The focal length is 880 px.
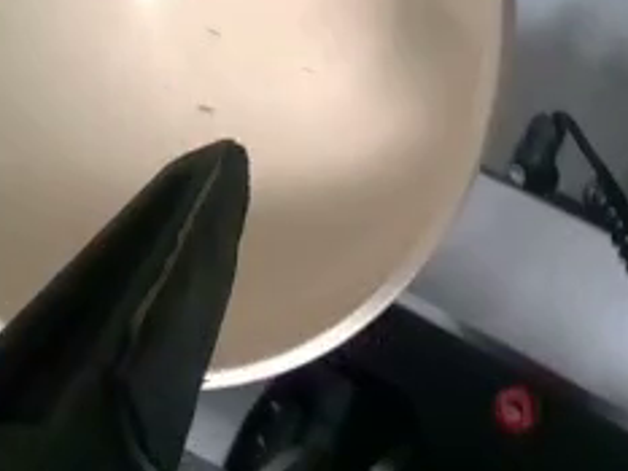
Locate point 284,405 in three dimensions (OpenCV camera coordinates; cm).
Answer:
(-1.7, 11.3, 61.5)

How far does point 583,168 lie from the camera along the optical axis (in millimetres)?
533

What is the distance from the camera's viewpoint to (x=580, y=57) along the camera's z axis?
0.741 meters

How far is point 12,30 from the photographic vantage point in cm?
24.6

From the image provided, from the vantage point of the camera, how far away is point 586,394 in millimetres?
506

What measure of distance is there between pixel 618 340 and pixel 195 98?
1.097 feet

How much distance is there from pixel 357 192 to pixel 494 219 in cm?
32.8

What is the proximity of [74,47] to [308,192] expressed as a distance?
0.247ft

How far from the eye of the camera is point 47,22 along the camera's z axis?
248 mm

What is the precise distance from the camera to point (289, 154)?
9.36 inches

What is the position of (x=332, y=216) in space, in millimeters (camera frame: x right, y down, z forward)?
(5, -5, 223)

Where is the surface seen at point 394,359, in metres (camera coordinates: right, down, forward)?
(0.053, 0.079, 0.571)

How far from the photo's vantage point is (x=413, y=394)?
0.569m

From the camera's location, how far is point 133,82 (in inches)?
9.98

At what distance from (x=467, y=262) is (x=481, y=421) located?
3.93 inches

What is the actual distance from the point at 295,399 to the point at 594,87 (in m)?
0.369

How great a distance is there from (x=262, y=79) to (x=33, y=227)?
68 mm

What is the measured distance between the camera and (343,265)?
0.678 feet
